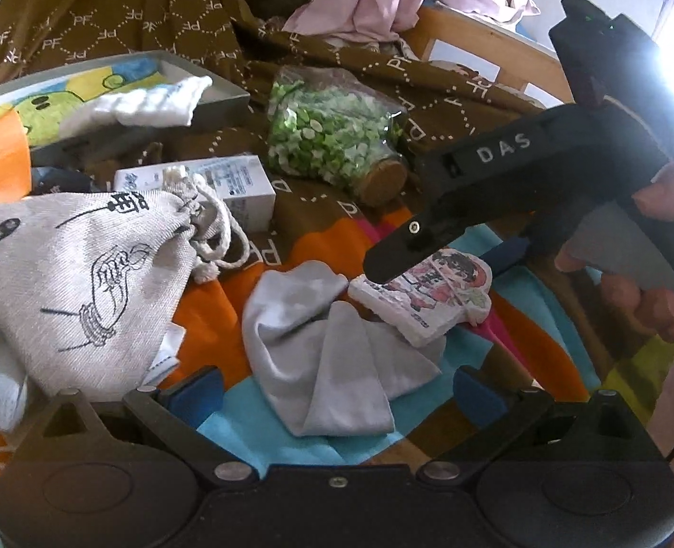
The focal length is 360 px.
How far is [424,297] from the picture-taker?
0.185 meters

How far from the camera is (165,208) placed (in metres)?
0.156

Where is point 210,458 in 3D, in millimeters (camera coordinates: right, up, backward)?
(-26, -37, -62)

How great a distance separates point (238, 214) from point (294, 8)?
0.688 m

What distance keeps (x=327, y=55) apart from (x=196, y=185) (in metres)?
0.360

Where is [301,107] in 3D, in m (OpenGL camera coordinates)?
(-0.032, 0.148, -0.291)

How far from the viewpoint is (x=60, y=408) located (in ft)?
0.224

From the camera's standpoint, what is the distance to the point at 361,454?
143mm

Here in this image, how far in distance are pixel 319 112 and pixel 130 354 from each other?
0.842ft

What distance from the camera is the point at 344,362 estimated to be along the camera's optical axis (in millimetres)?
163

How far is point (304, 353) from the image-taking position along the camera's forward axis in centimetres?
16.9

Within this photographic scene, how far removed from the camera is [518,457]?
0.058 meters

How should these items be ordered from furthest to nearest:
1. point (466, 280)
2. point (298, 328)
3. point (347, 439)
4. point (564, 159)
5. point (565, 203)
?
point (466, 280), point (298, 328), point (347, 439), point (565, 203), point (564, 159)

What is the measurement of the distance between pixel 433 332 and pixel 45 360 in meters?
0.163

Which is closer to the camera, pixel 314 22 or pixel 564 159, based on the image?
pixel 564 159

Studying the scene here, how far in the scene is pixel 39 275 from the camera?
93 mm

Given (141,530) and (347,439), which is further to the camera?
(347,439)

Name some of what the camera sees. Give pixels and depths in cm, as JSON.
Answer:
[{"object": "white sock", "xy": [153, 104], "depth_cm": 22.1}, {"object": "grey drawstring pouch", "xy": [77, 282], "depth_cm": 10.5}, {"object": "picture box", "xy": [95, 87], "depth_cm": 34.5}, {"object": "grey sock", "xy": [329, 360], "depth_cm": 16.3}]
